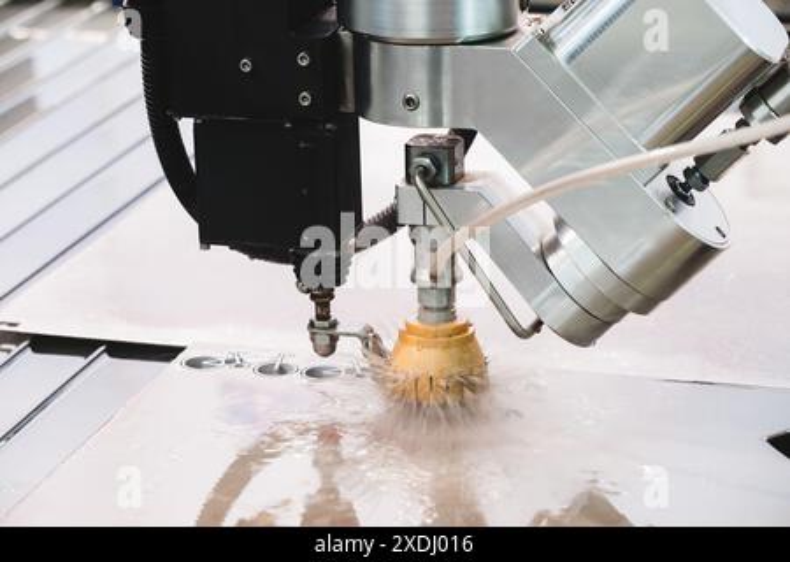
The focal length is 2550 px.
i need the depth for pixel [611, 311]
In centimeters, please.

176 cm or so.

In this picture, how far from the camera is the cutting nozzle (centimeters)?

Depth: 183 cm.

Is pixel [536, 225] less than 400 cm from the camera?

yes

Compute the depth of pixel [596, 283] in camera coordinates. In centimeters, please.

Close to 174 cm.

please estimate depth for pixel [478, 218]
In centimeters, please.

Its depth is about 175 cm.

Estimate, in the real 3D scene, the distance from the cutting nozzle at [438, 366] to pixel [611, 311]. In centimeters, please.

~14 cm

